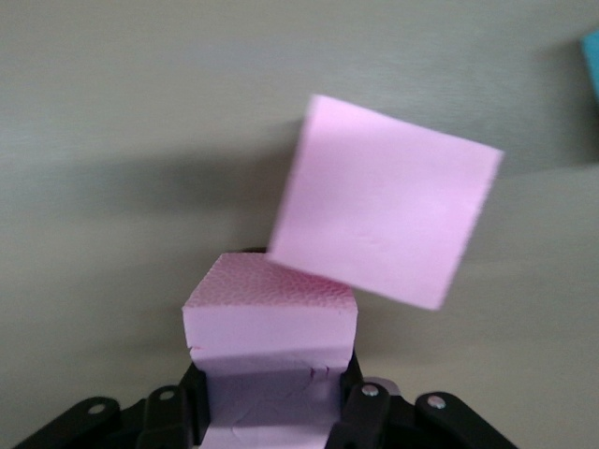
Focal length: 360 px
(1) Find the true width of the pale pink block at pixel (386, 192). No need to be exact.
Solution: Around 6 centimeters
(2) Estimate the distance between the camera and the pale pink block at pixel (386, 192). No need to be exact.
Solution: Around 12 centimeters
